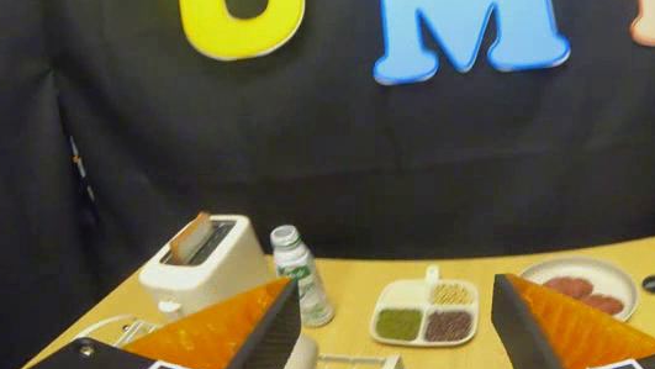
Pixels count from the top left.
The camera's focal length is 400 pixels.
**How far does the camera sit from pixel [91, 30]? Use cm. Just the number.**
73

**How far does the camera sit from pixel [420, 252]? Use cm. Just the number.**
77

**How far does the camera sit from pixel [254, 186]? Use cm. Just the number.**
79

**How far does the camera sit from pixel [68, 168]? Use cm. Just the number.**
90

